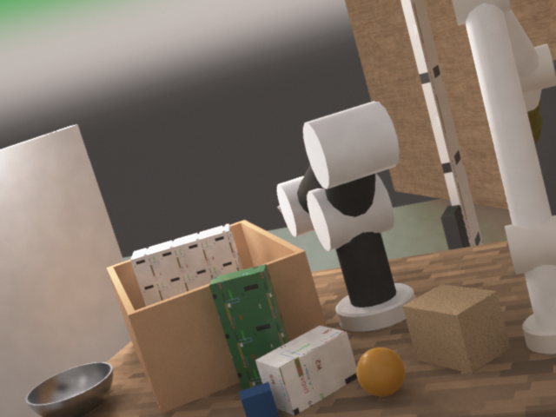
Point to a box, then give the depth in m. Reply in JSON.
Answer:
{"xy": [308, 368], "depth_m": 1.147}

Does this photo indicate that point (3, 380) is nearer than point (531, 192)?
No

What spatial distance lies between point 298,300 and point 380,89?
493.6cm

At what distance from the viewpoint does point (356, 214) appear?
4.332ft

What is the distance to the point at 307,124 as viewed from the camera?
122.3 centimetres

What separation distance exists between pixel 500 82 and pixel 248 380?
1.929 ft

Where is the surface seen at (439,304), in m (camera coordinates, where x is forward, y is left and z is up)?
(1.143, -0.229, -0.136)

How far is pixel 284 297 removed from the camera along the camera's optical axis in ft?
4.306

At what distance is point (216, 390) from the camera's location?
1297 mm

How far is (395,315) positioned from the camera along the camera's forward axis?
134.8 cm

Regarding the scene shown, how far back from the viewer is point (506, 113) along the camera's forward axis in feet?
3.580

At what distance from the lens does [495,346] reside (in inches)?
44.52

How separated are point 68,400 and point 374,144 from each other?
0.641m

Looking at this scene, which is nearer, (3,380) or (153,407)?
(153,407)

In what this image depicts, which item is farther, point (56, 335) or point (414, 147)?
point (414, 147)

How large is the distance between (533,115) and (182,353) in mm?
704

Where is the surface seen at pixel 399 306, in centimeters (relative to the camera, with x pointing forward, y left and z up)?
(135.0, -20.3, -16.4)

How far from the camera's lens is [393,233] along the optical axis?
5241 mm
